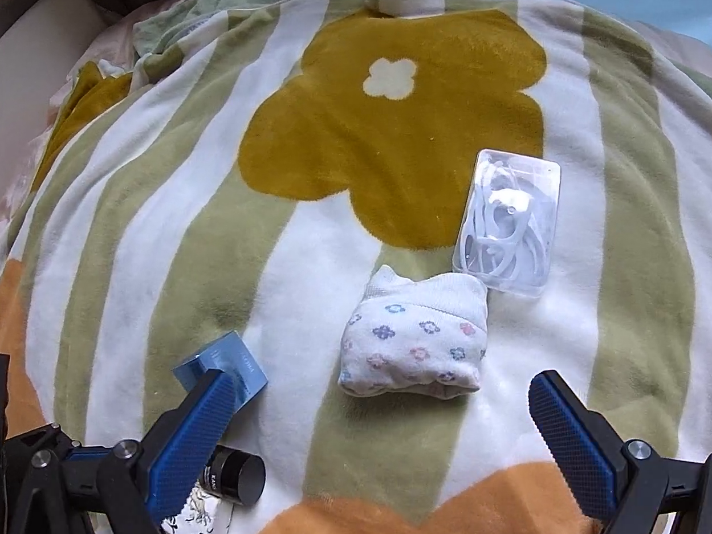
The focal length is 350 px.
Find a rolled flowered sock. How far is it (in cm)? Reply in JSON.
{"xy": [413, 342], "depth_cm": 14.4}
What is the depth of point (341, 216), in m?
0.221
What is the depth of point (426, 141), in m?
0.224
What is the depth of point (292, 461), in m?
0.175
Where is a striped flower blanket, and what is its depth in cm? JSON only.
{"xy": [379, 126], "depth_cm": 23.6}
